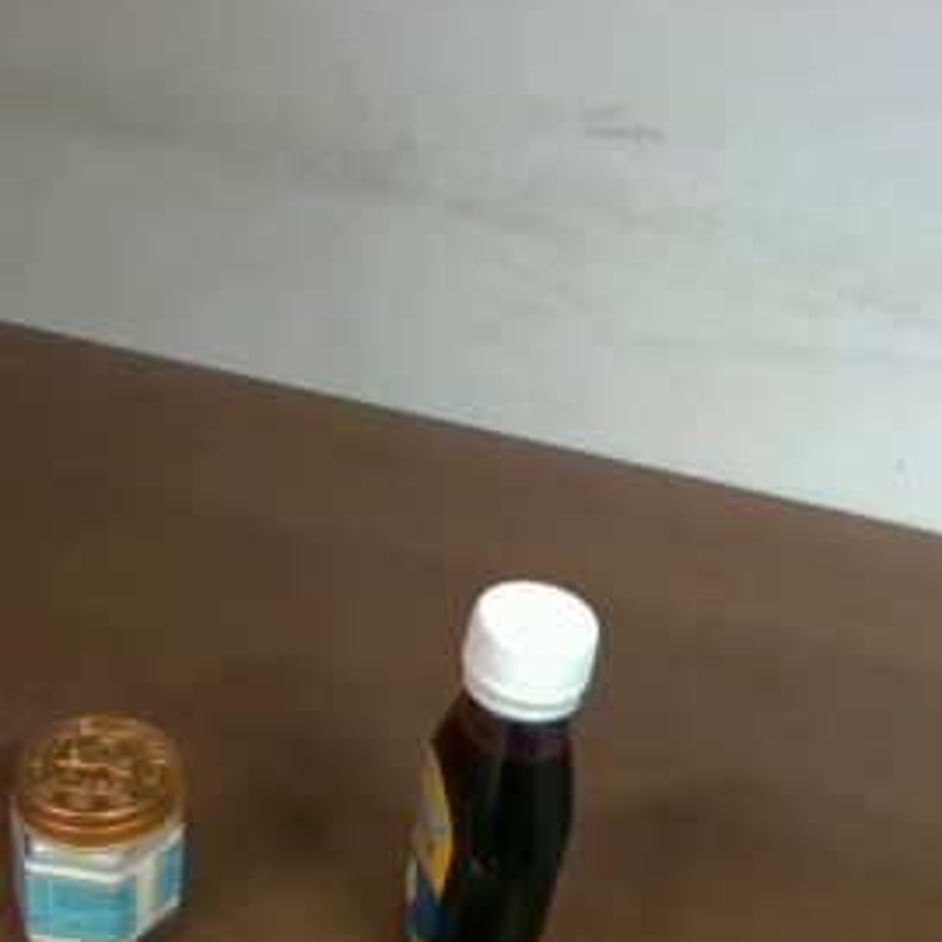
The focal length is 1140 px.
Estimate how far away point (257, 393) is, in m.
0.619
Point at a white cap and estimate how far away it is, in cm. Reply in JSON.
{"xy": [537, 632], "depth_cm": 25.9}
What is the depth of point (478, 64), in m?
0.559
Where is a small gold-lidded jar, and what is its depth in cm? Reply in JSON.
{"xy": [99, 768], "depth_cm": 27.9}
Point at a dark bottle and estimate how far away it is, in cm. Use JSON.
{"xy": [495, 772], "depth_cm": 26.5}
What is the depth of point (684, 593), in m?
0.514
